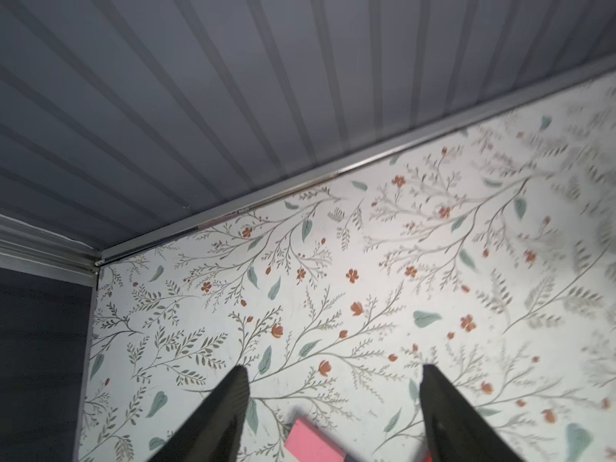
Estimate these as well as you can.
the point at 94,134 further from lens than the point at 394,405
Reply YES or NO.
YES
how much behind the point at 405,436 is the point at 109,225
roughly 196 mm
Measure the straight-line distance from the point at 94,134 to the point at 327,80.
roughly 273 mm
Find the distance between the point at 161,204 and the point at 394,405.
roughly 426 mm
